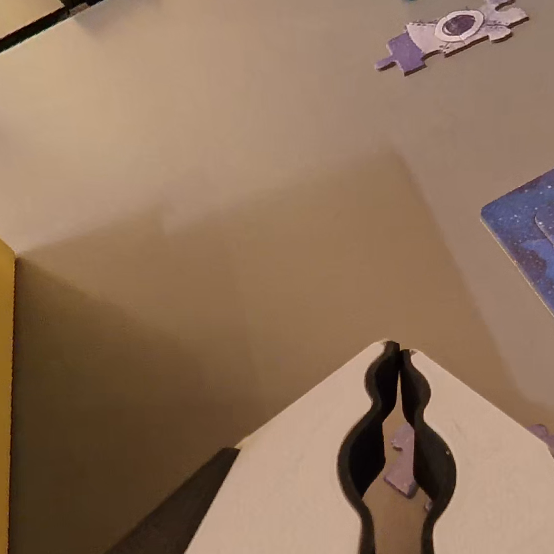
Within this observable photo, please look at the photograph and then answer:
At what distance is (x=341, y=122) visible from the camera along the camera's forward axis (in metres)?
0.271

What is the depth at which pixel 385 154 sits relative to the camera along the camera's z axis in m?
0.247

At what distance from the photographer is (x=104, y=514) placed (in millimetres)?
197

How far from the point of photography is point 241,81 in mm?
321

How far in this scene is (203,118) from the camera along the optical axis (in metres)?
0.315

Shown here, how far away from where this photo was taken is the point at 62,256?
11.53 inches

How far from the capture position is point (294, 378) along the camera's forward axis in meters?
0.197

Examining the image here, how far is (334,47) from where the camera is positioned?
0.306 m
